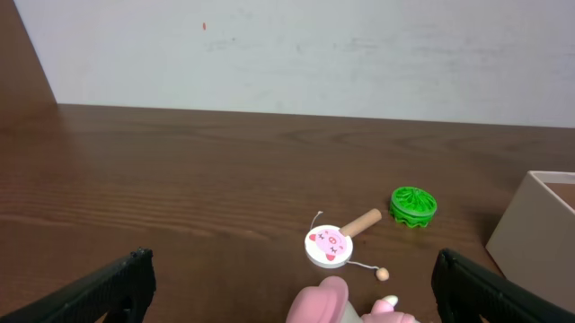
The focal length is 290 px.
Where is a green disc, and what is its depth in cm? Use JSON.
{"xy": [414, 205], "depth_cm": 34.2}
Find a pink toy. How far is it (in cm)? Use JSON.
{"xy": [320, 306], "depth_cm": 20.1}
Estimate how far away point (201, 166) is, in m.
0.438
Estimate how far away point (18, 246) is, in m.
0.301
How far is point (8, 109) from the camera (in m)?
0.540
